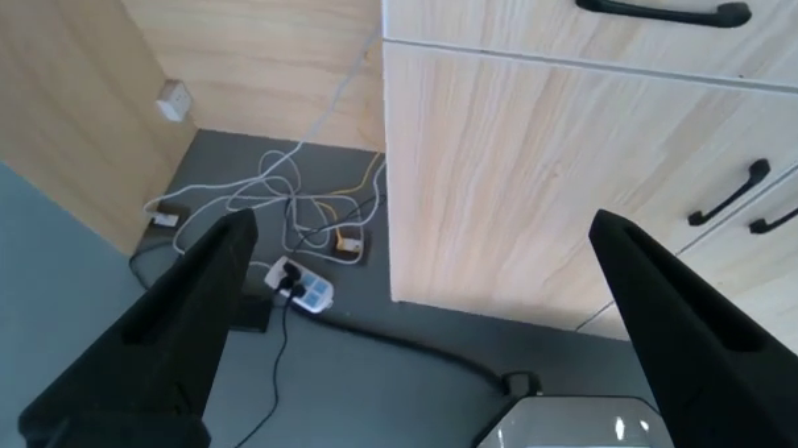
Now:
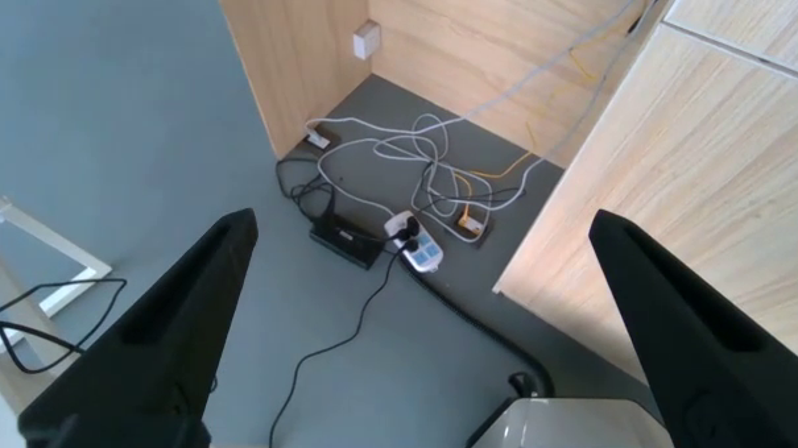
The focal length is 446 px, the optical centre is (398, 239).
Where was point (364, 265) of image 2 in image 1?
[257, 329]
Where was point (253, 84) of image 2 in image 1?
[57, 197]
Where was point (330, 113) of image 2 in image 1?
[169, 187]
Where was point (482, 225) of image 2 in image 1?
[360, 242]
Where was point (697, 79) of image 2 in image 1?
[442, 80]
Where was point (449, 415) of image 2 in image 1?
[394, 441]
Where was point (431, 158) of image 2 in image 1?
[288, 194]
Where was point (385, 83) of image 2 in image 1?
[216, 134]
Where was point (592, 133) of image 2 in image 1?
[387, 150]
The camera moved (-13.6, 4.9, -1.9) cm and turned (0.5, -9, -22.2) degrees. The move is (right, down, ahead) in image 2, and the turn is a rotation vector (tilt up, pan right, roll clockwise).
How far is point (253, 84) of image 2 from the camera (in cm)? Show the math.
In image 1: (57, 197)
Lens distortion: small
With the camera's turn undone = (57, 197) rotated by (-0.5, 9, 22.2) degrees = (191, 103)
Disparity in x = 191 - 253 = -62 px
Pixels from centre = 191 - 398 = -207 px
Depth = (focal length · move right - pixels from centre · move ahead) / disparity = (446 · (-13.6) - (-207) · (-1.9)) / (-62) = (-6065.6 - 393.3) / (-62) = -6458.9 / (-62) = 104.2 cm
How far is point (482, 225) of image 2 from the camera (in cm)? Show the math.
In image 1: (360, 242)
Lens distortion: small
With the camera's turn undone = (360, 242) rotated by (-0.5, 9, 22.2) degrees = (429, 245)
Disparity in x = 429 - 482 = -53 px
Pixels from centre = 429 - 398 = 31 px
Depth = (focal length · move right - pixels from centre · move ahead) / disparity = (446 · (-13.6) - 31 · (-1.9)) / (-53) = (-6065.6 - (-58.9)) / (-53) = -6006.7 / (-53) = 113.3 cm
